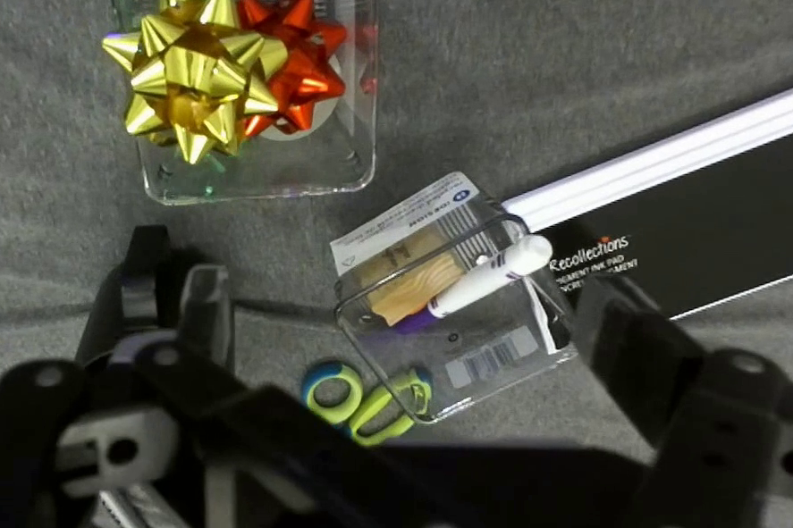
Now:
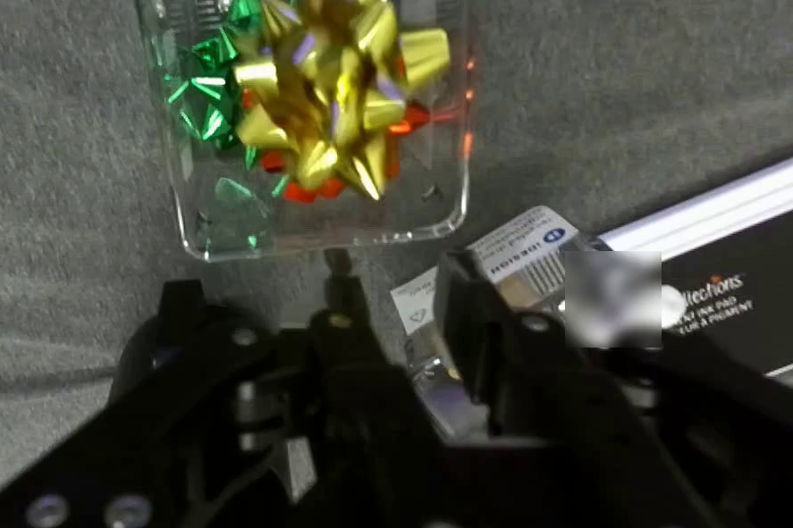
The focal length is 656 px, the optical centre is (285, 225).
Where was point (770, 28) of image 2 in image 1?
[648, 25]
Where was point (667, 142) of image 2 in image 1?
[565, 120]
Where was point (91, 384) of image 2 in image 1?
[73, 318]
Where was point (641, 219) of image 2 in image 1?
[545, 186]
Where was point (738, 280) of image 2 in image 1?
[624, 241]
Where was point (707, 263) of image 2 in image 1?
[595, 225]
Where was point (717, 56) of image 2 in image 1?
[604, 48]
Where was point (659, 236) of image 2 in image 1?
[558, 200]
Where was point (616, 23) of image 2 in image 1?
[518, 18]
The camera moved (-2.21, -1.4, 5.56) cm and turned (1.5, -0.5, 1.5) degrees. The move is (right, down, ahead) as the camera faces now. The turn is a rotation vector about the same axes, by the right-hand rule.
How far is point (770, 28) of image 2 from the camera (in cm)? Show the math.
In image 1: (648, 25)
Lens distortion: small
Corrected for the turn = (648, 25) rotated by (-1.5, 0.5, -1.5) degrees = (648, 33)
Shift in x = 648 - 770 = -122 px
Pixels from centre = 648 - 285 = 363 px
Depth = (focal length × move right - pixels from centre × move ahead) / shift = (656 × (-2.21) - 363 × 5.56) / (-122) = (-1449.76 - 2018.28) / (-122) = -3468.04 / (-122) = 28.4 cm
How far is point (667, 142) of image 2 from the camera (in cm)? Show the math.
In image 1: (565, 120)
Lens distortion: small
Corrected for the turn = (565, 120) rotated by (-1.5, 0.5, -1.5) degrees = (568, 130)
Shift in x = 568 - 667 = -99 px
Pixels from centre = 568 - 285 = 283 px
Depth = (focal length × move right - pixels from centre × move ahead) / shift = (656 × (-2.21) - 283 × 5.56) / (-99) = (-1449.76 - 1573.48) / (-99) = -3023.24 / (-99) = 30.5 cm
